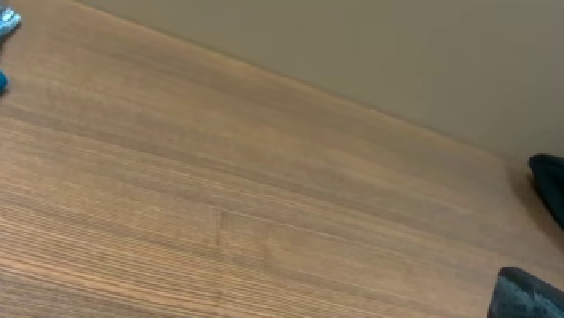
What's the distance to the point at (272, 294) from the camera position? Answer: 0.349m
What's the distance to the point at (297, 309) from the camera position? Answer: 0.350m
What's the distance to the point at (37, 286) from the camera position? Answer: 0.274m
What's the distance to the point at (19, 61) from the camera position? Answer: 0.420m
